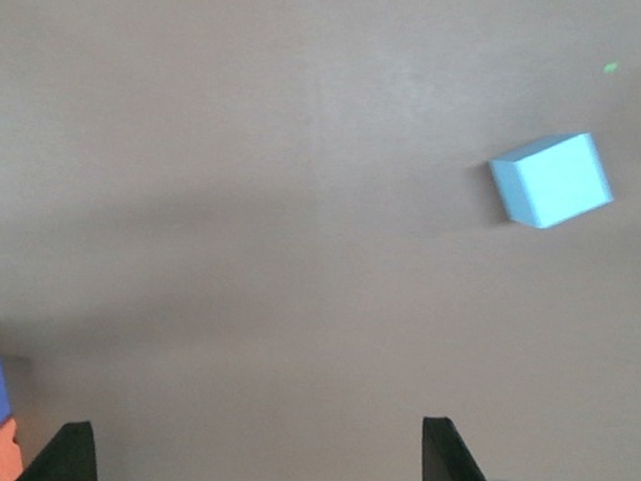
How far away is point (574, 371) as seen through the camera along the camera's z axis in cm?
53.0

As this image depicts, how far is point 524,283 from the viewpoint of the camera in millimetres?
513

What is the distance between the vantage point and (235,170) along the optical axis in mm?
484

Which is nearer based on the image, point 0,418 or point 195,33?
point 195,33

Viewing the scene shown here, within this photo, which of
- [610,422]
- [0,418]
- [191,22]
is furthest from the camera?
[610,422]

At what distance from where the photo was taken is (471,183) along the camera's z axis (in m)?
0.49

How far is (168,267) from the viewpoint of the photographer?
49.5 centimetres

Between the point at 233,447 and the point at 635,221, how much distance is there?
16.71 inches

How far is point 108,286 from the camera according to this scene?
49.5cm

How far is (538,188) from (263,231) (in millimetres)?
230

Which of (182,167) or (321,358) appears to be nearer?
(182,167)

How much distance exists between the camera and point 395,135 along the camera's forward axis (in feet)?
1.59

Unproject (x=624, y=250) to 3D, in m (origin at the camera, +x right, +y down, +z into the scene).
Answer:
(0.275, 0.009, 0.513)

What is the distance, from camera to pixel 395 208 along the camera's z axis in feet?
1.63

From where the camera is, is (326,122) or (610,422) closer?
(326,122)

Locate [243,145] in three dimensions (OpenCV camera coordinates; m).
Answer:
(-0.068, -0.083, 0.480)

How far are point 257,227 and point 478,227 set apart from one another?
0.20 metres

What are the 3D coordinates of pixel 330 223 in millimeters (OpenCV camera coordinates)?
(8, -16, 496)

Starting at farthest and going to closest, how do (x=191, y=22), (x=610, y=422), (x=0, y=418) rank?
(x=610, y=422) → (x=0, y=418) → (x=191, y=22)

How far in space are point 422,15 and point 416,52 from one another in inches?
1.22

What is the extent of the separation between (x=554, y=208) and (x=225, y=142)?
27.4 cm

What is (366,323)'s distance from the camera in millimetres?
513

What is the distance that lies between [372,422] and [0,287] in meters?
0.36
